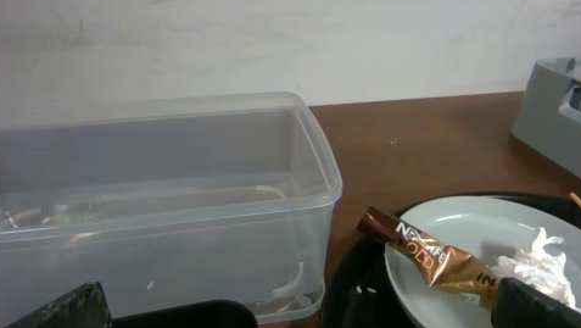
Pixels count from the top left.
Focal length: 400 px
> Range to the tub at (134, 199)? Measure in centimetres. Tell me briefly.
About 41.5 cm from the camera.
